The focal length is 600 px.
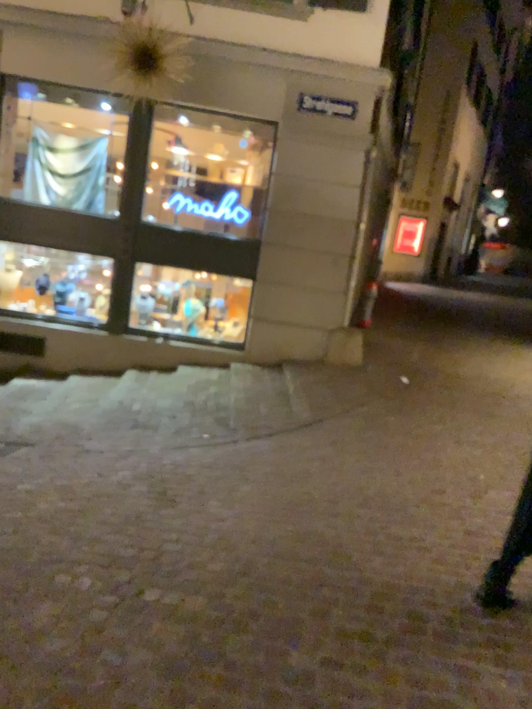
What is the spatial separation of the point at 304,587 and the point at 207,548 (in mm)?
568

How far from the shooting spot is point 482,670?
2088 millimetres

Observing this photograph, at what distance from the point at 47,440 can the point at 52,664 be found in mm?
2982

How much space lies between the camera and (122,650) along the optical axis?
2107 mm

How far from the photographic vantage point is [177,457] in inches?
175

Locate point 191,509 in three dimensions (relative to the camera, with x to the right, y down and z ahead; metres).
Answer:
(-0.42, 0.94, 3.42)

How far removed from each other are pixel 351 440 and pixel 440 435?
0.77 metres

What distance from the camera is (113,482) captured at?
3.85 meters

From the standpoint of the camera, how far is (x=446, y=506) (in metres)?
3.55

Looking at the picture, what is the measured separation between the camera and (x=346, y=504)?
3.57 metres

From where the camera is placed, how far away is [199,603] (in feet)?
7.95

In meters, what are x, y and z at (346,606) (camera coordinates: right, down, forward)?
(0.33, 1.07, 2.44)

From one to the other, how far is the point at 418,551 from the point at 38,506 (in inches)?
82.3

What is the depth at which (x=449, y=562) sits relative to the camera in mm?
2863

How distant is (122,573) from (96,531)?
1.58ft

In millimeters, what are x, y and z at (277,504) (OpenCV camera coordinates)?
(72, 936, 3545)

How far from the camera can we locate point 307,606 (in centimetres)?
243
